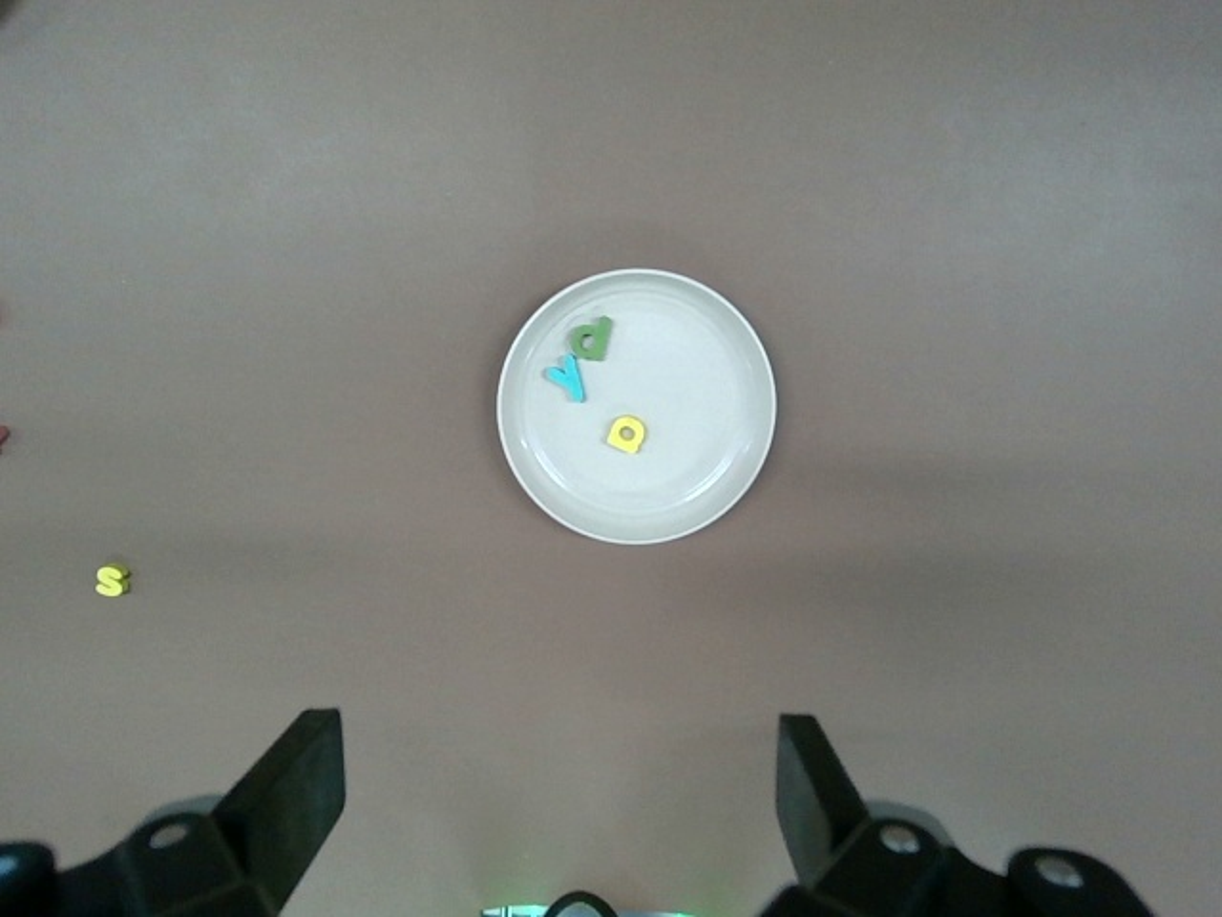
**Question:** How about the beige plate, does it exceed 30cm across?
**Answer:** No.

